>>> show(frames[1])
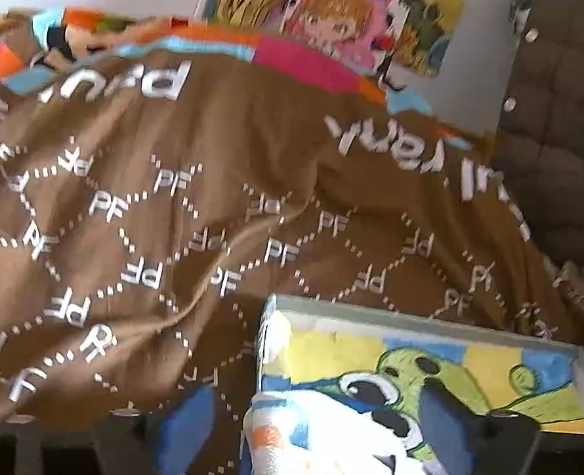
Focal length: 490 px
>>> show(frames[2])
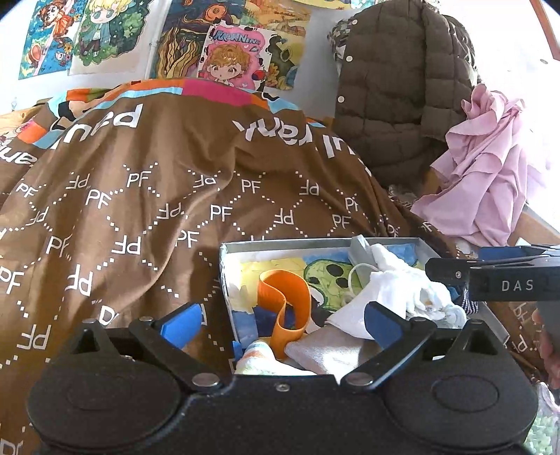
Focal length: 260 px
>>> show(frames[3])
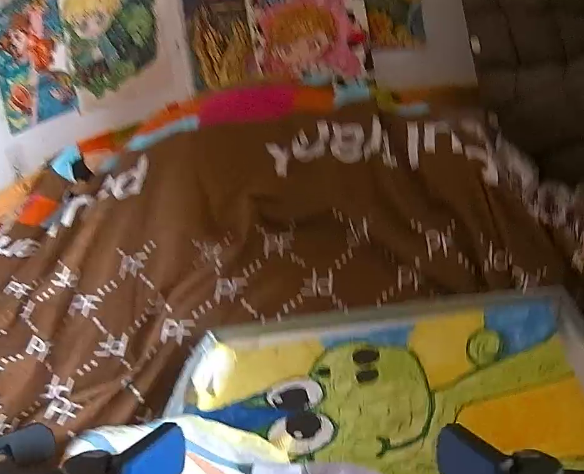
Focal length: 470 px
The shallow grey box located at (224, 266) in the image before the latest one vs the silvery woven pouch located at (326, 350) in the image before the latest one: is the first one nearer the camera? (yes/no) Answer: No.
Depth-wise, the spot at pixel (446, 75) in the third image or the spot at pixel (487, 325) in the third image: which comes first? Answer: spot at pixel (487, 325) in the third image
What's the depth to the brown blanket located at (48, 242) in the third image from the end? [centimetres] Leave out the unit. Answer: 36.4
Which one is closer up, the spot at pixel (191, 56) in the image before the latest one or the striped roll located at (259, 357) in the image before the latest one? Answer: striped roll located at (259, 357) in the image before the latest one
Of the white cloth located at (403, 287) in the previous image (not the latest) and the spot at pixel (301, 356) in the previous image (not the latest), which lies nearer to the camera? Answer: spot at pixel (301, 356) in the previous image (not the latest)
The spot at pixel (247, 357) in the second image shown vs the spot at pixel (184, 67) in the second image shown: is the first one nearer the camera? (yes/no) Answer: Yes.
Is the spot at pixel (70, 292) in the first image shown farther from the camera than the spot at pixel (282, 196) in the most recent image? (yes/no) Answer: No.
